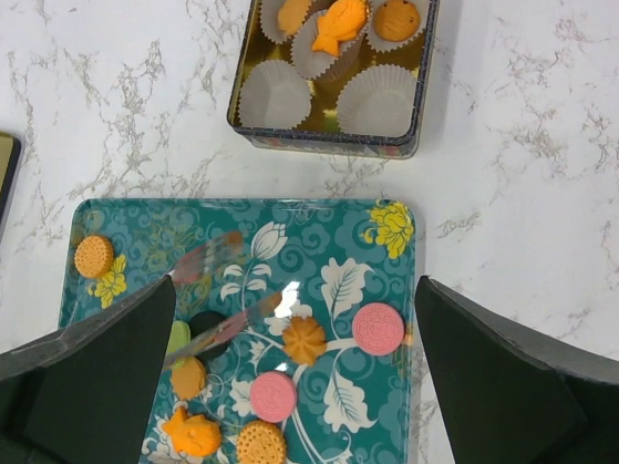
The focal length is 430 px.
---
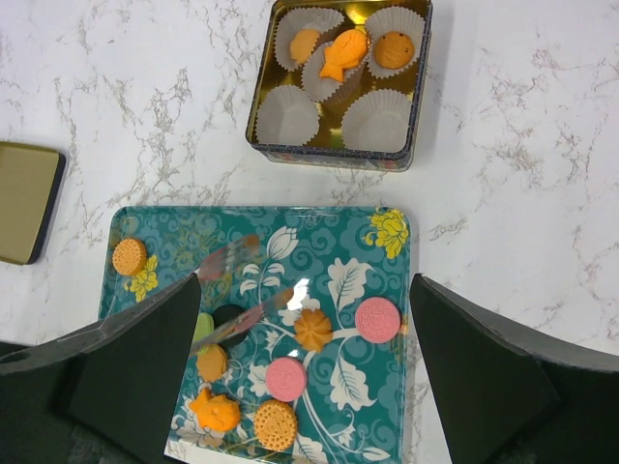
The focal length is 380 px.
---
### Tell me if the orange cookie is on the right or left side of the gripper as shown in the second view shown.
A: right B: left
B: left

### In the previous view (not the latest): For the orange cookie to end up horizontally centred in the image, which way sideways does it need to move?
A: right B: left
A: right

